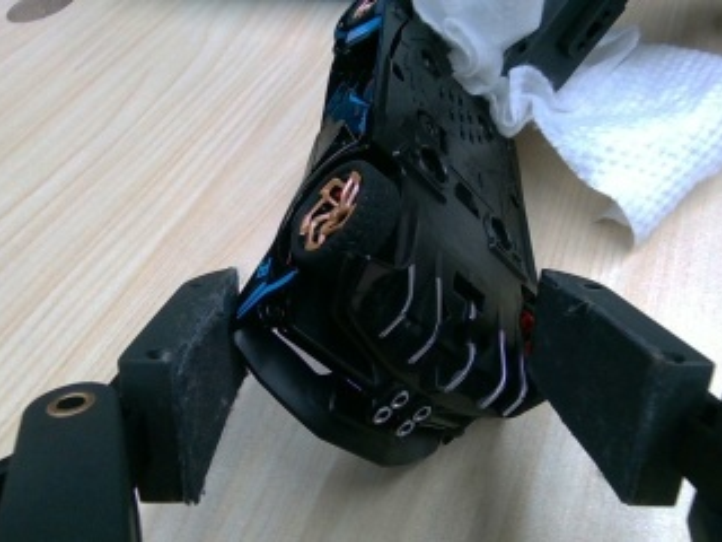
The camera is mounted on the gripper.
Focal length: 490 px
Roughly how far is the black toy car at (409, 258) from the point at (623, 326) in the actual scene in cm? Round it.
3 cm.
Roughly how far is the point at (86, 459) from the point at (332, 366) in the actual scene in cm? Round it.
4 cm.
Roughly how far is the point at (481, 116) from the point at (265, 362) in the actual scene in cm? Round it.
9 cm.
